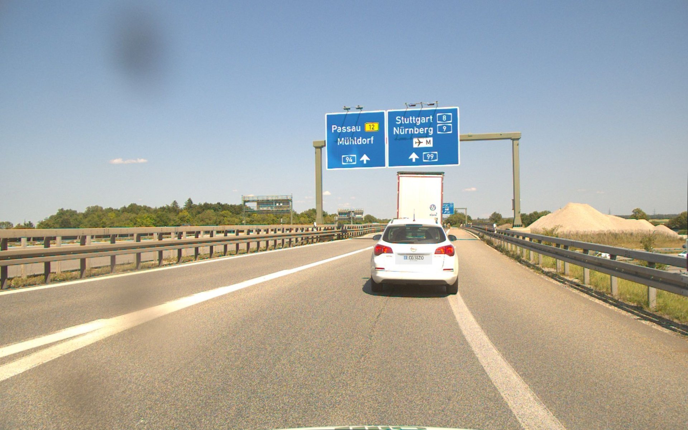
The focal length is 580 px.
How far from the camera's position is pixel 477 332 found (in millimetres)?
7875

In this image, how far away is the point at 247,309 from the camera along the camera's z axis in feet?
30.9

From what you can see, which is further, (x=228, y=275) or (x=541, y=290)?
(x=228, y=275)

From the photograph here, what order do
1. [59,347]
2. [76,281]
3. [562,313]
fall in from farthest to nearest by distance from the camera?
[76,281], [562,313], [59,347]

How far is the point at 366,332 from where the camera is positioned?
7731 millimetres

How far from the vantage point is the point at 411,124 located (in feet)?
140

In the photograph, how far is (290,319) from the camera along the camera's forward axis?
8.52 metres

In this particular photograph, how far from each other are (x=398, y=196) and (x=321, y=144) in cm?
1342

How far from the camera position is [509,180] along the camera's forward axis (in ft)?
136

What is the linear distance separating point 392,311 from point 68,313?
16.6ft

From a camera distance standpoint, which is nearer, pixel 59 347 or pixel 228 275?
pixel 59 347

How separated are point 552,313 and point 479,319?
160 centimetres

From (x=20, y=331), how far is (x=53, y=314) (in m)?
1.51

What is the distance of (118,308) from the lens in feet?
30.6

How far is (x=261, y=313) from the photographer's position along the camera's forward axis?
902cm

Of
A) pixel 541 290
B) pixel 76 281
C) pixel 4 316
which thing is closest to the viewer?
pixel 4 316

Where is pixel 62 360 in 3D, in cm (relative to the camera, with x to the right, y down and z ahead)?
(-293, 145, 590)

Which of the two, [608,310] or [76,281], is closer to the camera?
[608,310]

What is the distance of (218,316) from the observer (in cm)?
877

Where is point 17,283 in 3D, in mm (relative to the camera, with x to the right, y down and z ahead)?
(-8026, 1646, 13967)

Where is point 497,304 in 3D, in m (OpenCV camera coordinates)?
(2.67, 1.60, 10.47)

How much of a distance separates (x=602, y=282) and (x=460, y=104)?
29377 millimetres

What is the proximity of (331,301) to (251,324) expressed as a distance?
272cm
